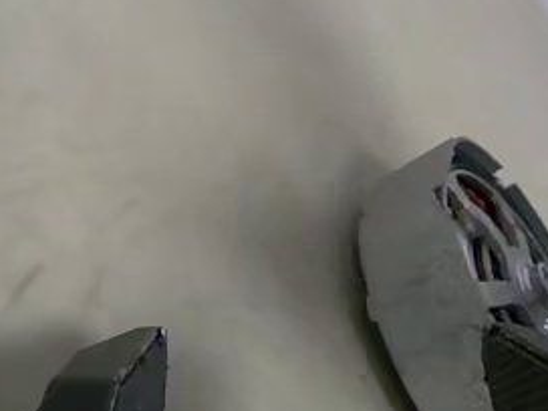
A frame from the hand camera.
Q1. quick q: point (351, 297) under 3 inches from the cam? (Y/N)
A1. N.

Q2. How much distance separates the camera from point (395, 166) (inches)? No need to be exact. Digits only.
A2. 10

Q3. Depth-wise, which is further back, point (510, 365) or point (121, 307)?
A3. point (121, 307)

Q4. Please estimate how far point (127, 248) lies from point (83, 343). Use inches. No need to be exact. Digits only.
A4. 1

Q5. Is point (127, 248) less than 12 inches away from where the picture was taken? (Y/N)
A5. Y.

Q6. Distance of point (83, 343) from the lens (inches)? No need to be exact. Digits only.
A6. 5

